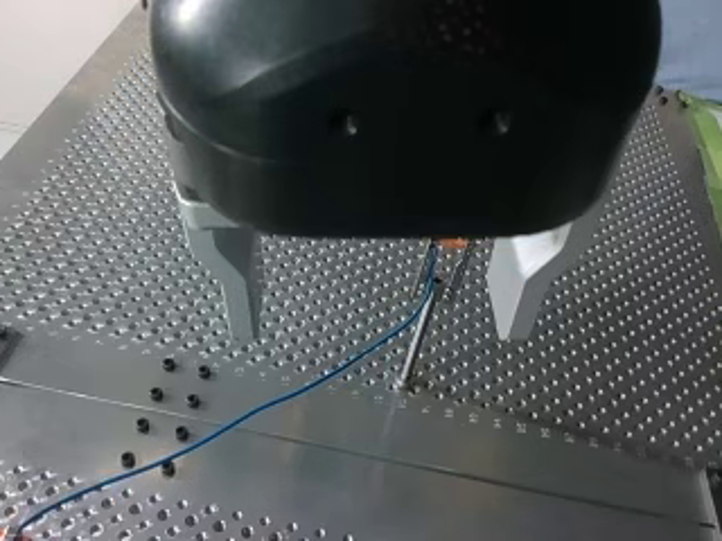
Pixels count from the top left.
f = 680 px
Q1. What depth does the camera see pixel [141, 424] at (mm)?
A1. 518 millimetres

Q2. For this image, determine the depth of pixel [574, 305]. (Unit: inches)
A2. 27.1 inches

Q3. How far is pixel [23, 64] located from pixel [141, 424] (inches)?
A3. 58.4 inches

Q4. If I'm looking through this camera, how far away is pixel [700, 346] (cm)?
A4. 67.3 centimetres

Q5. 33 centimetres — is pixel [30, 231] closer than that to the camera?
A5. no

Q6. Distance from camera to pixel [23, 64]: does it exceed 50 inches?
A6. yes

